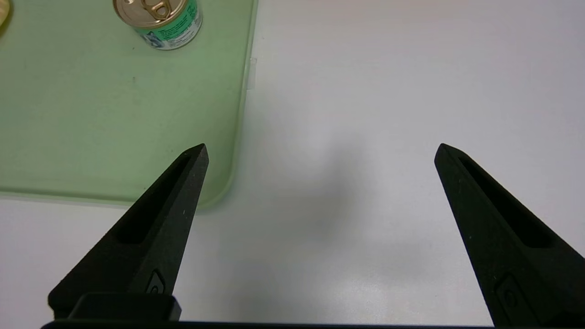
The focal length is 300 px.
depth check: the tin located at (x=159, y=21) vs the spot at (x=511, y=310), which is farther
=> tin located at (x=159, y=21)
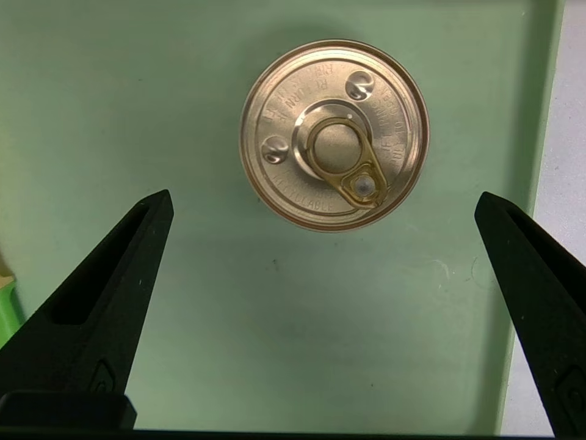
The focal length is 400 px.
depth check: the spot at (x=196, y=402) vs the tin located at (x=334, y=135), which is farther
=> spot at (x=196, y=402)
